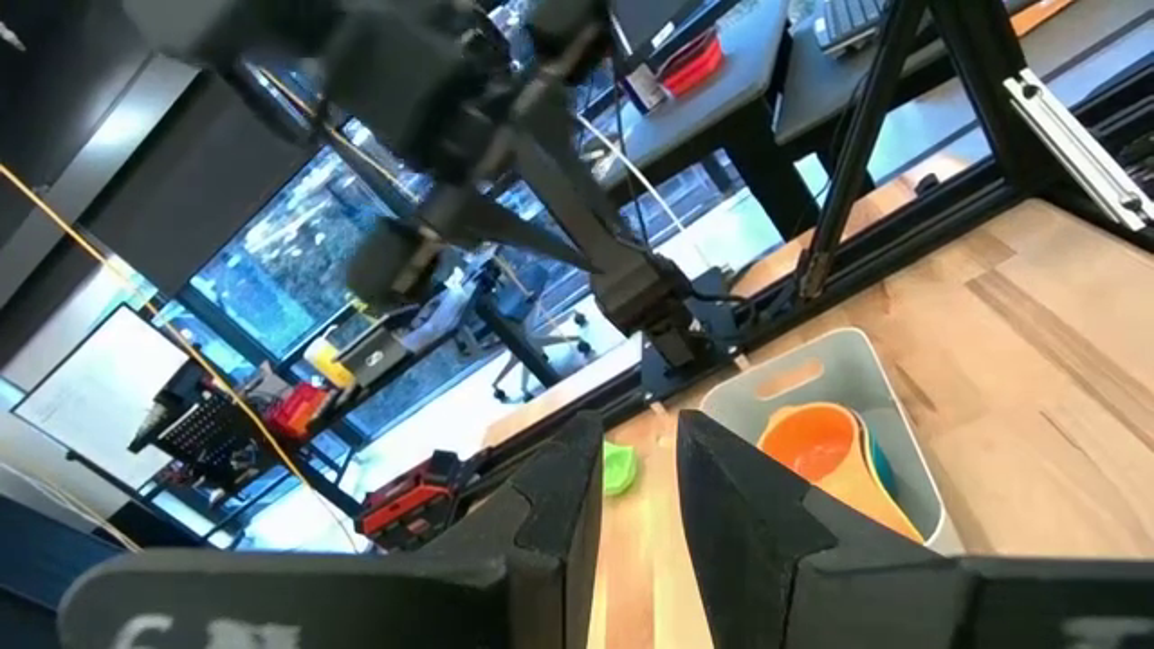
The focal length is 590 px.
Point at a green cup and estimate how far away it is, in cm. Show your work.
Pixel: (619, 473)
Opposite edges: (621, 444), (621, 494)
Span in the image = 494 - 444 = 50 px
Physical span ≈ 5.3 cm
Depth = focal length × physical span / span in the image = 590 × 5.3 / 50 = 62.5 cm
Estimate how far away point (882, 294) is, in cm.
55.3
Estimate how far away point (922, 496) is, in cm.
35.4
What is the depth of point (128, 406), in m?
3.53
